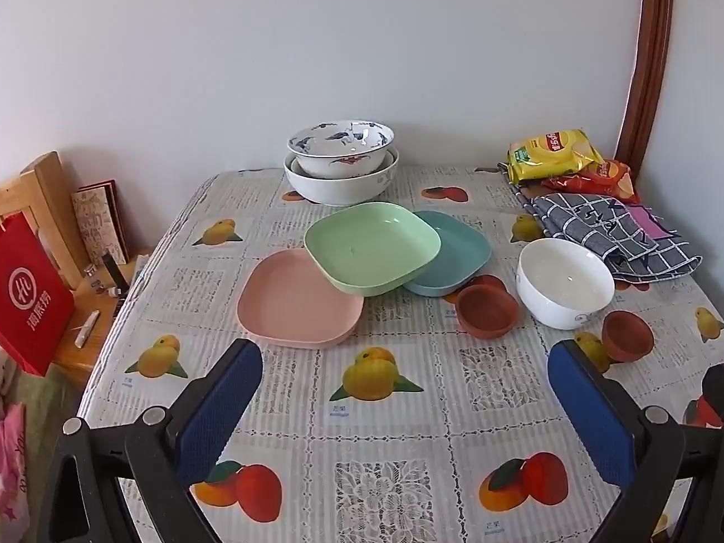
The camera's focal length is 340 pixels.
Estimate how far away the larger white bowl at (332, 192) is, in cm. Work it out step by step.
Physical size ≈ 16.9 cm
Edge pixels: (289, 182), (394, 175)
Apparent size = √((394 − 289)² + (182 − 175)²) = 105 px
Depth = focal length × physical size / apparent size = 340 × 16.9 / 105 = 54.7 cm
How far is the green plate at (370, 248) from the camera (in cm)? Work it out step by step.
Physical size ≈ 13.8 cm
Edge pixels: (322, 271), (423, 220)
Apparent size = √((423 − 322)² + (271 − 220)²) = 113 px
Depth = focal length × physical size / apparent size = 340 × 13.8 / 113 = 41.5 cm
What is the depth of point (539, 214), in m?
0.522
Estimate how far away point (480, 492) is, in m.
0.225
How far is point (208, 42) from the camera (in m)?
0.502
